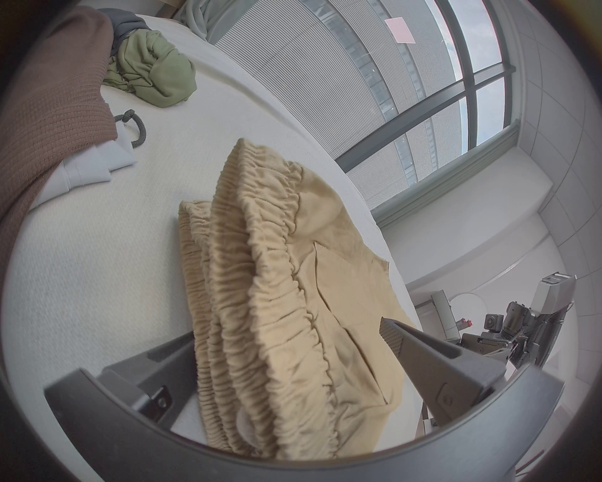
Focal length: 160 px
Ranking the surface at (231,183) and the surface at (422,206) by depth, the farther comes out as the surface at (422,206).
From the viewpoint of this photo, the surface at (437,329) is 1675mm away.
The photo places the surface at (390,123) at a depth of 1082mm.
